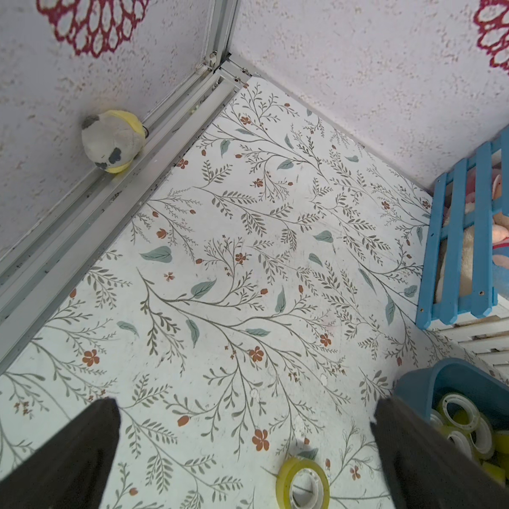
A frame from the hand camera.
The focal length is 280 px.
**Question:** From the wrist cam's point of view, where is the loose roll located at (304, 482) relative to the gripper's aim, horizontally and vertically?
**Answer:** Right by 4.9 centimetres and down by 22.4 centimetres.

**Question:** Advance the TCP 20 centimetres along its approach direction: would it remain short of the loose roll located at (304, 482)?
**Answer:** No.

